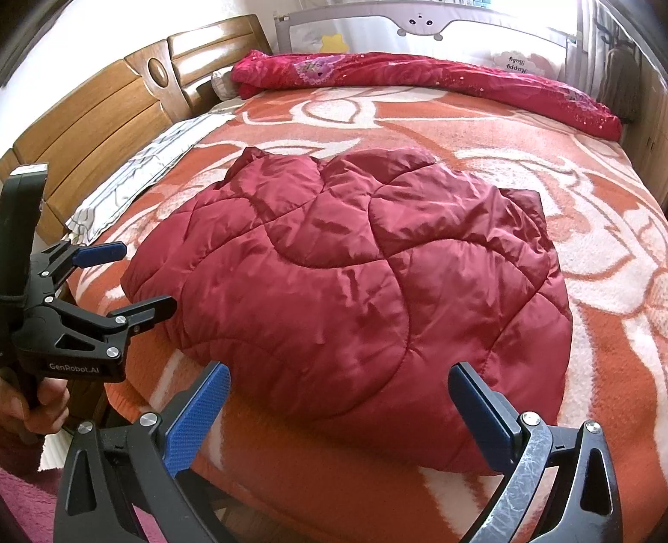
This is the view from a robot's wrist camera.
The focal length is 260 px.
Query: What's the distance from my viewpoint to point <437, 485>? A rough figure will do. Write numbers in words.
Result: fifteen centimetres
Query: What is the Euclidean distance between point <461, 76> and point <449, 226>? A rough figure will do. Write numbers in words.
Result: ninety-three centimetres
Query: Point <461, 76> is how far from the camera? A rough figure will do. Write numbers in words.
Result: seventy centimetres
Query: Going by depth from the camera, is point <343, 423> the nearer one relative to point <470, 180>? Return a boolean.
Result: true
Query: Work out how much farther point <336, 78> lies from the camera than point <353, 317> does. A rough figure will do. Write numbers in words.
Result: seventy-one centimetres
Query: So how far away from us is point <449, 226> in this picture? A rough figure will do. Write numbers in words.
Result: twenty-one centimetres
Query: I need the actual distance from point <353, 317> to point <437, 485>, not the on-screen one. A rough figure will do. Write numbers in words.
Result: seventeen centimetres
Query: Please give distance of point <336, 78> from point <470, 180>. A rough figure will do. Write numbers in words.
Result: ninety-six centimetres
